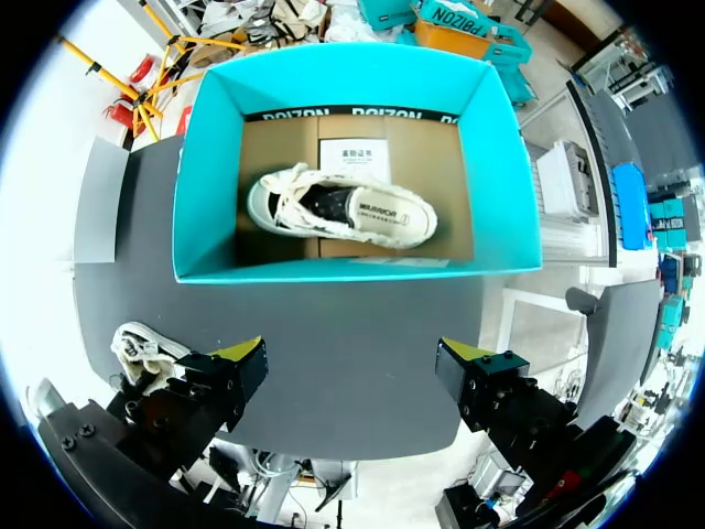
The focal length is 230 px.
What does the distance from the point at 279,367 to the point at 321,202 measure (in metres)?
0.27

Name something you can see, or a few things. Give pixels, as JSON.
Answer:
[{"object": "shoebox", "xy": [342, 270]}]

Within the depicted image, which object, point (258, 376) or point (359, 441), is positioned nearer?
point (258, 376)

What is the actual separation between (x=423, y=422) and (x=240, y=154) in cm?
59.3

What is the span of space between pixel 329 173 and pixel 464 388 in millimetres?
252

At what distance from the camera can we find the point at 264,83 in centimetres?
24.6

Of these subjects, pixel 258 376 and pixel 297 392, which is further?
pixel 297 392

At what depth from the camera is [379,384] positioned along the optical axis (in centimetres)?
35.2

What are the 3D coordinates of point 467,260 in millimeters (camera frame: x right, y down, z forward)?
(184, -3, 345)

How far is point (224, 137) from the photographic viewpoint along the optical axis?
0.28 m

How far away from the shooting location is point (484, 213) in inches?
12.03

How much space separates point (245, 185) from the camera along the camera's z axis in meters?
0.34

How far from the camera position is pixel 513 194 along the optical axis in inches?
9.12

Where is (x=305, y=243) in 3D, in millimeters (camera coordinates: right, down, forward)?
(-72, -29, 344)

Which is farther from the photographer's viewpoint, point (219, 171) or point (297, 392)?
point (297, 392)

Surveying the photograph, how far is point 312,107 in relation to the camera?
0.31m

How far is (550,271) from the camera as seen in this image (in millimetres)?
524
